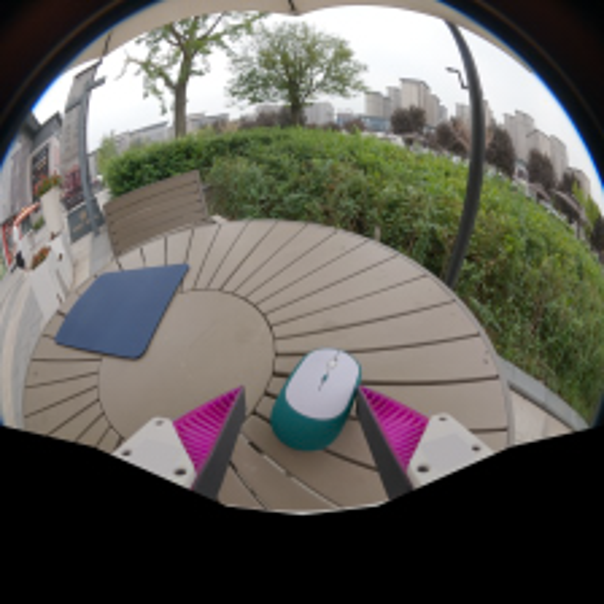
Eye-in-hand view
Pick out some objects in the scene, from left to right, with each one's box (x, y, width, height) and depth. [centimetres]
blue mouse pad: [57, 264, 132, 95], 28.4 cm
brown slatted chair: [105, 170, 105, 86], 74.7 cm

